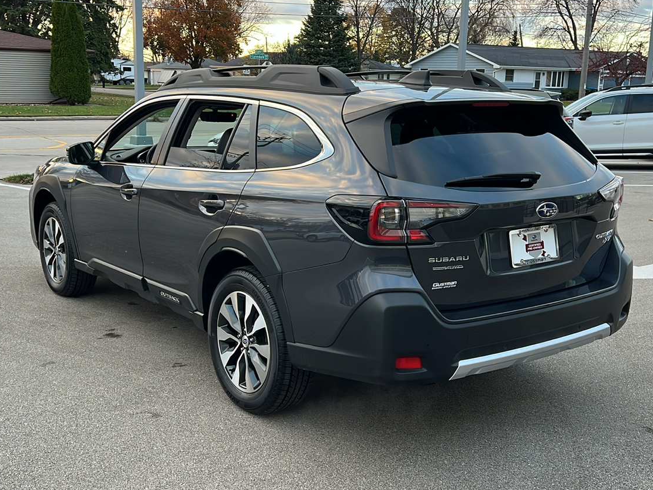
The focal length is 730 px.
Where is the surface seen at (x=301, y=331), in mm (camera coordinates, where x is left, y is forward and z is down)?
(117, 3411, 402)

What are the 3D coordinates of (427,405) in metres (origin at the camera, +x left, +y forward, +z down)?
(-0.55, 4.00, 0.88)

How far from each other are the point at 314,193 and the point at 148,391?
1624mm

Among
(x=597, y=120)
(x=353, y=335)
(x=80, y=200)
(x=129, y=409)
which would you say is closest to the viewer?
(x=353, y=335)

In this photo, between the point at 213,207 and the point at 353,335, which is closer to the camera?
the point at 353,335

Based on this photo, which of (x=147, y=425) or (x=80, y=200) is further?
(x=80, y=200)

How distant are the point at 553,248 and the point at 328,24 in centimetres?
6484

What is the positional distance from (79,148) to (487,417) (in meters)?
3.38

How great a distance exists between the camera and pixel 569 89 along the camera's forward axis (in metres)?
59.1

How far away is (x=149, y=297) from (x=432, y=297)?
2.23m

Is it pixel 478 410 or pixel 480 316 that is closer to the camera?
pixel 480 316

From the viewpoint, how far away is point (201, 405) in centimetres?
399

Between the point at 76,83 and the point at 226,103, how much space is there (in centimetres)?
3445

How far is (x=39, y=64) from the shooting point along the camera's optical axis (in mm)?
37210

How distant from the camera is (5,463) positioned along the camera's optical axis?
10.9 feet

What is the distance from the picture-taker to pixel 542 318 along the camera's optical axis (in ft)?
11.3

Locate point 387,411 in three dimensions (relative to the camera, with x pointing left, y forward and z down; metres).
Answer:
(-0.33, 3.93, 0.89)

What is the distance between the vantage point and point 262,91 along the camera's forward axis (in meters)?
4.07

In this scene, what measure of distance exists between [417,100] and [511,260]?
33.7 inches

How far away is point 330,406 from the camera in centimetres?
399

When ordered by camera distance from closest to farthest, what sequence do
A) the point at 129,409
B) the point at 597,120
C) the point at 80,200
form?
the point at 129,409
the point at 80,200
the point at 597,120

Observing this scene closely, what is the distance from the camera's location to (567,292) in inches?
143

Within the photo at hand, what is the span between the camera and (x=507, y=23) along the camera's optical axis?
258 feet
